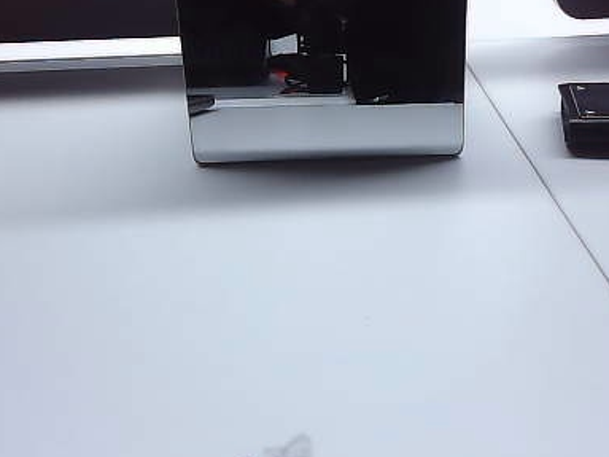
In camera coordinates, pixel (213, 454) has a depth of 301 mm.
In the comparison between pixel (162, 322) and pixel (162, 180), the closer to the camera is pixel (162, 322).
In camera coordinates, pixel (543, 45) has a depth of 739 mm.
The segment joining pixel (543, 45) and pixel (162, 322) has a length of 540 mm.
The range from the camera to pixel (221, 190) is 496 mm.
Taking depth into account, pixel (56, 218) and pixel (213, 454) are 234 mm apart.
